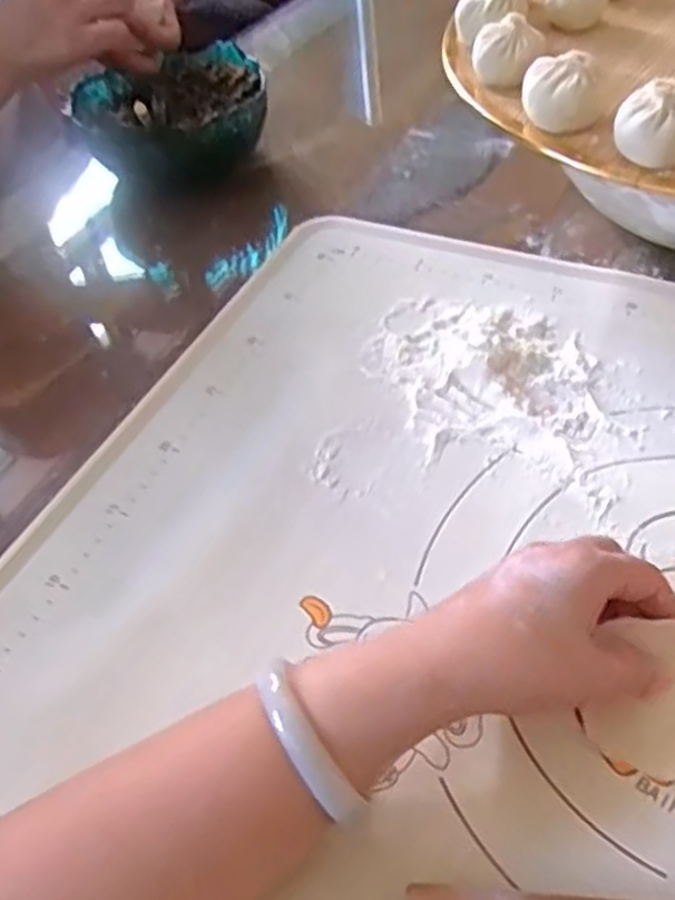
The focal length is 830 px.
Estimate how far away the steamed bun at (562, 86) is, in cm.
45.6
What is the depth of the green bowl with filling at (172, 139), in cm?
68.3
